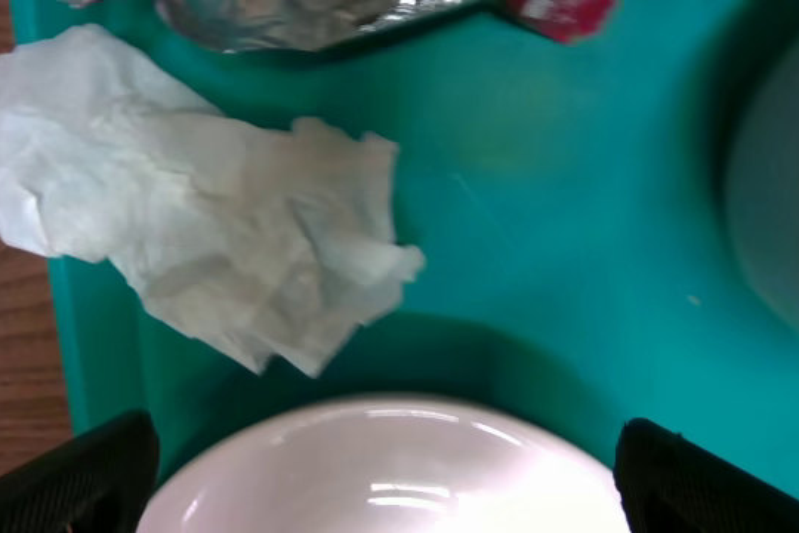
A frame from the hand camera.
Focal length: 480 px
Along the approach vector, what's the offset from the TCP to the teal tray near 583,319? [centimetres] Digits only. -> 5.5
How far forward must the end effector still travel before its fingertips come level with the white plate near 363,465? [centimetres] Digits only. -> 3.5
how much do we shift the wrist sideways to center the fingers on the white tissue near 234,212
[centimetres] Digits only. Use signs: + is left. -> +3.5
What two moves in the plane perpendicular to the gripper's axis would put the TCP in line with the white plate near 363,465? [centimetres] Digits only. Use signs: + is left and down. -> [+0.7, +4.8]
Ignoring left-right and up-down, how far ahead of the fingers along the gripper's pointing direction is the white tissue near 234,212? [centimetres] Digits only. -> 3.6
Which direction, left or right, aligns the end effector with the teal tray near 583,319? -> right
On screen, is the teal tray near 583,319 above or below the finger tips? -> above
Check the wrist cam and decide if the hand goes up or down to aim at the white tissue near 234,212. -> up
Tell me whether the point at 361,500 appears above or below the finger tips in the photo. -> below
